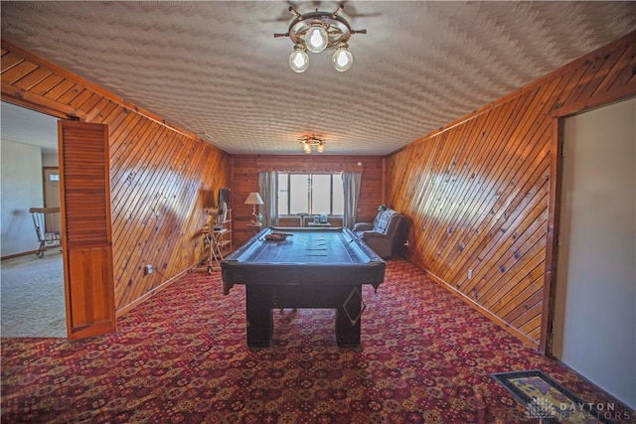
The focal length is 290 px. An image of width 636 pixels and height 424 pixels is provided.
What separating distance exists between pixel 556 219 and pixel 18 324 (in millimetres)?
5349

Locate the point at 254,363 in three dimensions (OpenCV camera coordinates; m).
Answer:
(-0.53, 1.27, 2.45)

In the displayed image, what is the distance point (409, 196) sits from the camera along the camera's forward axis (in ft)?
19.6

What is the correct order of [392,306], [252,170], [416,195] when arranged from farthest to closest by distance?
[252,170], [416,195], [392,306]

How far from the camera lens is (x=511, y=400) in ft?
6.60

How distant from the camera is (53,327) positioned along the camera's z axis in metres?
3.06

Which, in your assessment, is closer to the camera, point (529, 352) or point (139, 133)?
point (529, 352)

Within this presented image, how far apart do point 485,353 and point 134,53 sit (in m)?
3.74

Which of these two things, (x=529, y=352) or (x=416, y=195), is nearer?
(x=529, y=352)

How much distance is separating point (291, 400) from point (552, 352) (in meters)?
2.25

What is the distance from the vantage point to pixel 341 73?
2.49 meters

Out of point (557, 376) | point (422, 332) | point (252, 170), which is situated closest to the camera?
point (557, 376)

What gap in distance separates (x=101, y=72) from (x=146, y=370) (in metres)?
2.50

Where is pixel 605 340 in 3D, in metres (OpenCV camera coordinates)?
(2.06, 0.92, 2.10)

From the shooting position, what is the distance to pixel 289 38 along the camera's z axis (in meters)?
1.90

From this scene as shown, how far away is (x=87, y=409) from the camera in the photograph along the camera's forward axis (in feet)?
6.26

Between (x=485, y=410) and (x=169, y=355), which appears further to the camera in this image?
(x=169, y=355)

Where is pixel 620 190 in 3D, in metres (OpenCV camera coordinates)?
(2.06, -0.15, 1.99)

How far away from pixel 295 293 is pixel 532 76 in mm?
2843

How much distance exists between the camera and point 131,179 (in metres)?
3.58

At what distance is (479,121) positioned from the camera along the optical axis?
366 cm

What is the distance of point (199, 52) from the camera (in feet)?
6.84

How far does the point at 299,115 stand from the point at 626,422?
3842 mm
